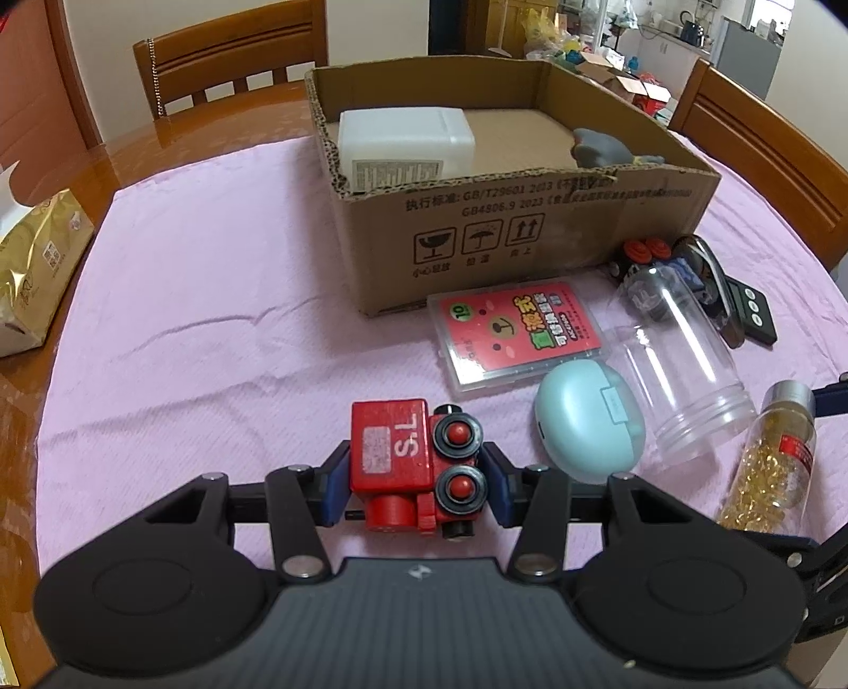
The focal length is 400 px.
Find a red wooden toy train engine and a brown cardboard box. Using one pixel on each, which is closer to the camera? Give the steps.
Red wooden toy train engine: pixel (416, 475), depth: about 12.9 cm
Brown cardboard box: pixel (528, 216), depth: about 17.8 cm
Compare the depths: 12.9 < 17.8
Closer to the camera: red wooden toy train engine
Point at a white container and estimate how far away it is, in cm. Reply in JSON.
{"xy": [387, 147], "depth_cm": 20.7}
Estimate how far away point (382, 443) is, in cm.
13.6
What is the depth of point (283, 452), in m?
0.164
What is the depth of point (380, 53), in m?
1.566
